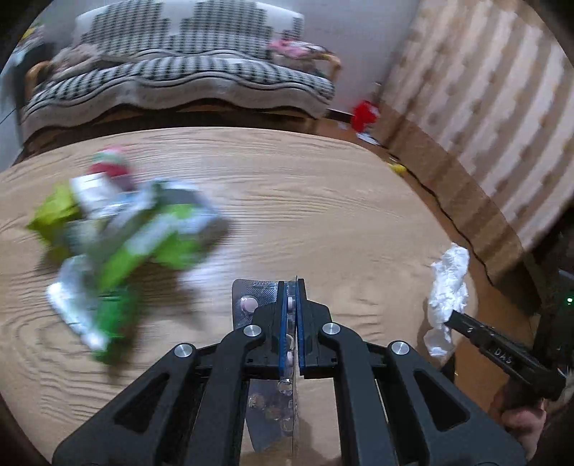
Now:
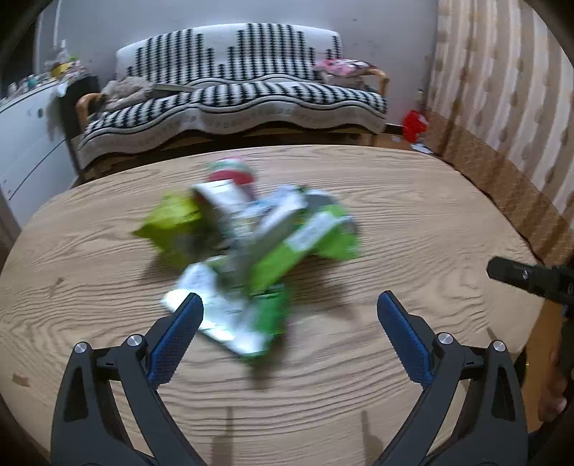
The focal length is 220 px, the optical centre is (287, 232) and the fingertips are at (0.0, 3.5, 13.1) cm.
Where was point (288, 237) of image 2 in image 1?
[128, 239]
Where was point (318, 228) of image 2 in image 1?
[157, 232]
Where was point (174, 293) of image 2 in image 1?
[53, 286]
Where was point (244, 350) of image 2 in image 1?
[92, 347]
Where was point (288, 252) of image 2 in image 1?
[127, 256]
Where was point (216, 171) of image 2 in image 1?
[94, 163]
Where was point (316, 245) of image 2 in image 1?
[154, 250]
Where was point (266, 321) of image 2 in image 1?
[106, 324]
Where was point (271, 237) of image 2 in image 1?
[114, 239]
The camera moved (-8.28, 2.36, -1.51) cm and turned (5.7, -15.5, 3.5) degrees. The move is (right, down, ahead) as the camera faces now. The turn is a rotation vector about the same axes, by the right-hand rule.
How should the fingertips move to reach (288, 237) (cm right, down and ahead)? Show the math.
In image 1: (128, 239)
Lens distortion: too large to triangulate
Depth by eye ≈ 18.4 cm
Right of the camera = (x - centre x) * depth / focal length = (288 - 287) * 18.4 / 220 = 0.1 cm
Down from the camera = (y - centre y) * depth / focal length = (237 - 232) * 18.4 / 220 = 0.4 cm
From the fingertips = (right, down, depth) - fingertips = (0.1, 0.4, 18.4) - (0.0, 3.5, 13.1) = (0.1, -3.1, 5.3) cm
Is that point where the fingertips would close? no
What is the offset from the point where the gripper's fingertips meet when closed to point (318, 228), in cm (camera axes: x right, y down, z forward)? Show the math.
In image 1: (157, 232)
Lens distortion: too large to triangulate
Depth by eye ≈ 18.6 cm
Right of the camera = (x - centre x) * depth / focal length = (318 - 287) * 18.6 / 220 = 2.6 cm
Down from the camera = (y - centre y) * depth / focal length = (228 - 232) * 18.6 / 220 = -0.3 cm
From the fingertips = (right, down, depth) - fingertips = (2.6, -0.3, 18.6) - (0.0, 3.5, 13.1) = (2.6, -3.8, 5.5) cm
Is that point where the fingertips would close? no
